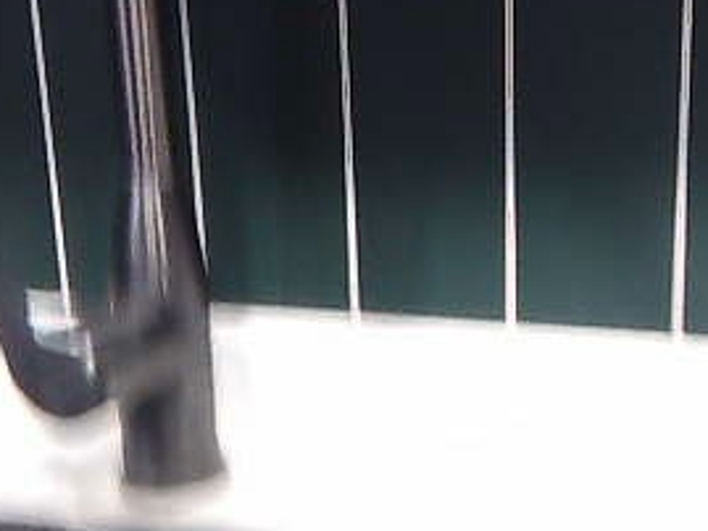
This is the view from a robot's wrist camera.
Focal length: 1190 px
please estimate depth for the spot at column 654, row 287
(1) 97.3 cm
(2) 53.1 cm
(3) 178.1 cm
(2)
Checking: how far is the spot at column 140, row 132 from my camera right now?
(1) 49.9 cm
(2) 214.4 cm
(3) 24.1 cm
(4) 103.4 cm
(1)
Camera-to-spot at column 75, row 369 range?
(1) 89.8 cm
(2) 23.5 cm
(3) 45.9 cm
(3)
